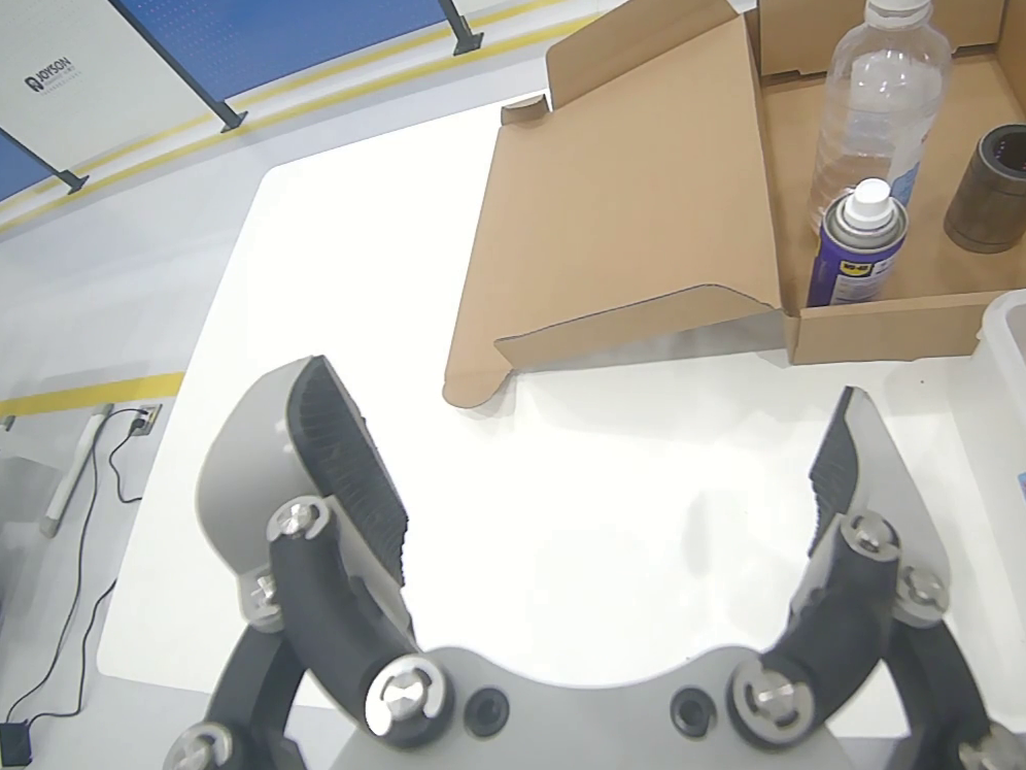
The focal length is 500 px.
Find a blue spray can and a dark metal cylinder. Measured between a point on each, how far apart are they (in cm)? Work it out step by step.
Blue spray can: at (858, 246), depth ≈ 26.5 cm
Dark metal cylinder: at (1005, 189), depth ≈ 28.7 cm
Difference across the image ≈ 11.6 cm
Depth difference = 28.7 − 26.5 = 2.2 cm
Distance = √(difference across the image² + depth difference²) = √(11.6² + 2.2²) = 11.8 cm
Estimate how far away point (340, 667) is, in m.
0.066
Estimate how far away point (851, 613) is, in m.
0.071
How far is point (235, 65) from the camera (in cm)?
246.6
